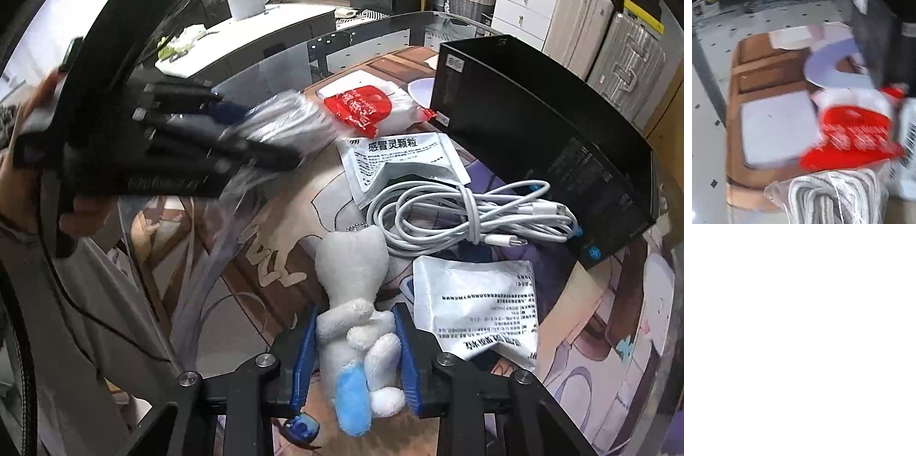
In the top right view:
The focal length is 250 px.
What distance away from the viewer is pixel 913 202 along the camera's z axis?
126 mm

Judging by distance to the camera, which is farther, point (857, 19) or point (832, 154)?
point (857, 19)

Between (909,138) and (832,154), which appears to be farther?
(909,138)

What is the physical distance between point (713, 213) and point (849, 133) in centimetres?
10.1

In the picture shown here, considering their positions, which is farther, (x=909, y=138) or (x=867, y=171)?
(x=909, y=138)

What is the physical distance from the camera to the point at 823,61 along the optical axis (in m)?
0.226

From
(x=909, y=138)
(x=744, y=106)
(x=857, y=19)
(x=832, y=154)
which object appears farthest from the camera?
(x=857, y=19)

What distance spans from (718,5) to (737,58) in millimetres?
302

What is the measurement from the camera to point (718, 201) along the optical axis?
15.0 cm

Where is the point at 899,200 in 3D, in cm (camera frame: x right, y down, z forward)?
(5.5, 5.0, 12.8)

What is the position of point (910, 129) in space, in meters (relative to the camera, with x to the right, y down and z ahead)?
(0.074, 0.010, 0.159)

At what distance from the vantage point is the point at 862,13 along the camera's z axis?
0.201 metres

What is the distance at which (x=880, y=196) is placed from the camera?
0.358 feet

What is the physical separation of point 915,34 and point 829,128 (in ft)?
0.265

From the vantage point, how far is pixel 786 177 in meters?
0.148

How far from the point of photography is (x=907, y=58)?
15.4 centimetres

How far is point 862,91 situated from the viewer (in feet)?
0.540

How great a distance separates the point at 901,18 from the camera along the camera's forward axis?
0.136 m

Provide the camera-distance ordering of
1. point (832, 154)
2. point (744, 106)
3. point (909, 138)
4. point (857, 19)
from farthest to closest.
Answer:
point (857, 19), point (744, 106), point (909, 138), point (832, 154)

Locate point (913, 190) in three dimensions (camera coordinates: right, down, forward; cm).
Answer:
(6.5, 4.5, 13.1)

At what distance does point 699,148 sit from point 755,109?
0.181ft

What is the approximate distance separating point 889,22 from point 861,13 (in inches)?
2.65

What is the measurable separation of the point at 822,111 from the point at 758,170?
2.18 inches
